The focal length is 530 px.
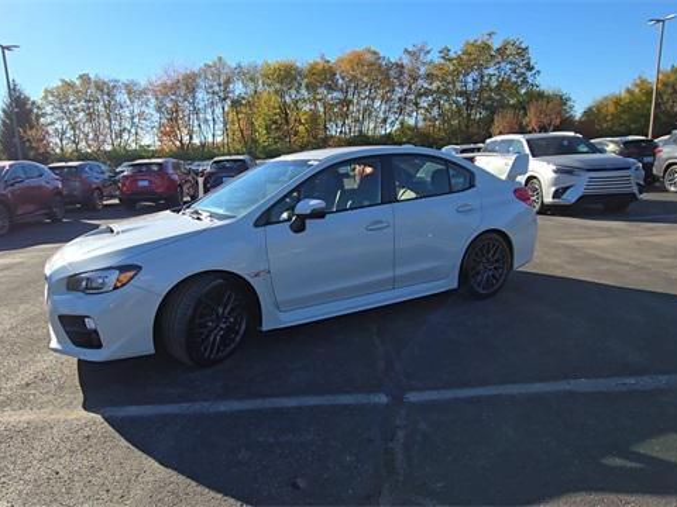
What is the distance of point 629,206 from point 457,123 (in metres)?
45.0

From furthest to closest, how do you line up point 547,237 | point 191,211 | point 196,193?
point 196,193 > point 547,237 > point 191,211

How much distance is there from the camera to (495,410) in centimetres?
329

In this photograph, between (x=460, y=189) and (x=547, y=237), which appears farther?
(x=547, y=237)

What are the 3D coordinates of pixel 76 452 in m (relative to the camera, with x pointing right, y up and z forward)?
(-1.48, -1.13, 2.92)

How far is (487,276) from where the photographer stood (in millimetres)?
5498

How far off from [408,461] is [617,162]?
1044cm

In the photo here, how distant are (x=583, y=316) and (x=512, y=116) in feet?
159

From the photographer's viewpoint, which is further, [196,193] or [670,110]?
[670,110]

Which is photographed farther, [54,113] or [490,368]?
[54,113]

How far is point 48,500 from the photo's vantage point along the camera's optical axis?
8.22ft

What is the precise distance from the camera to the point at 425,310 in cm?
518

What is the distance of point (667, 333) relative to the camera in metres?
4.53

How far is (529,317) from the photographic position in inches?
195

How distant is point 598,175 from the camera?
11.1 meters

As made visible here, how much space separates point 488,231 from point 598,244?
388cm

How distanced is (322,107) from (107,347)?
179ft

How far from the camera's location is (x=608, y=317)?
194 inches

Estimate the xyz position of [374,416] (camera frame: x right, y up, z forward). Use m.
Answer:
(0.22, -0.99, 3.24)

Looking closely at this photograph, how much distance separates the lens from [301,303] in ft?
14.0

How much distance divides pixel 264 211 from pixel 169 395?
1518mm

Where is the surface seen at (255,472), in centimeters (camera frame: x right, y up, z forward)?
(-43, -114, 273)

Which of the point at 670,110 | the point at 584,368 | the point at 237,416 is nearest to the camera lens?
the point at 237,416
